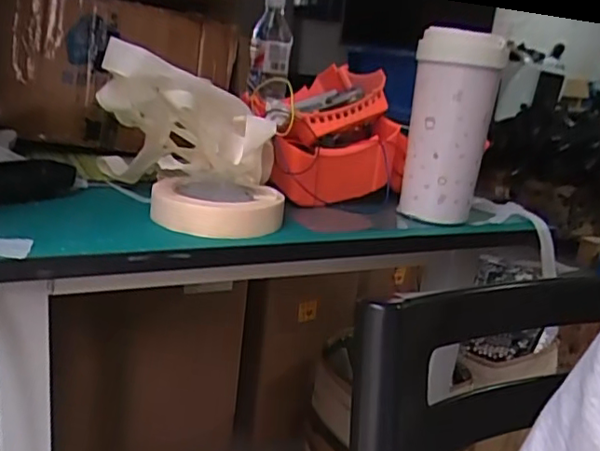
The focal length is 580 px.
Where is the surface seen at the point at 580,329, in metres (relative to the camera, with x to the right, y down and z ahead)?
(0.199, 0.074, 0.413)

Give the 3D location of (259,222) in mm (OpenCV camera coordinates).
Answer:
(-34, -3, 487)

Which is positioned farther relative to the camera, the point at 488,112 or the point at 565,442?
the point at 488,112

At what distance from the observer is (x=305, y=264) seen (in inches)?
19.58

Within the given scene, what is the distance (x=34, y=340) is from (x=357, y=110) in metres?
0.356

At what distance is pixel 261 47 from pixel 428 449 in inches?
28.99

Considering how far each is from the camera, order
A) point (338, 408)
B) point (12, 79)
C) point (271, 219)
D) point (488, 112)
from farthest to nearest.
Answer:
point (338, 408) > point (12, 79) > point (488, 112) > point (271, 219)

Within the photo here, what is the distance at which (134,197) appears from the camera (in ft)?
1.792

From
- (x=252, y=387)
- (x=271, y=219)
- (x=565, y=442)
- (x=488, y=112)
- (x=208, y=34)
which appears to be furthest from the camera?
(x=252, y=387)

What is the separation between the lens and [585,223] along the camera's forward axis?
8.798ft

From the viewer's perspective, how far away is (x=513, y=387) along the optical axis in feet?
1.302

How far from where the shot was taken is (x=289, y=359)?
4.117ft

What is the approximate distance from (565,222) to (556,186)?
170 millimetres

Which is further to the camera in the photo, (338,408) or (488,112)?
(338,408)

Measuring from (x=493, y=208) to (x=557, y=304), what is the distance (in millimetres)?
245

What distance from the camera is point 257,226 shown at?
1.609ft

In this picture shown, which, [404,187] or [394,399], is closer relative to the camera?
[394,399]

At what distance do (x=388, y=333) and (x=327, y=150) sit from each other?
281 millimetres

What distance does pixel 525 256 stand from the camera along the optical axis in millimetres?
700

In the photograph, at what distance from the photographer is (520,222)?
1.993 feet

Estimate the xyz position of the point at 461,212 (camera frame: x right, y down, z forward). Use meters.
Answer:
(0.158, -0.012, 0.571)

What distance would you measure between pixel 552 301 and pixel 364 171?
23.7cm

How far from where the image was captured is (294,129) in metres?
0.547
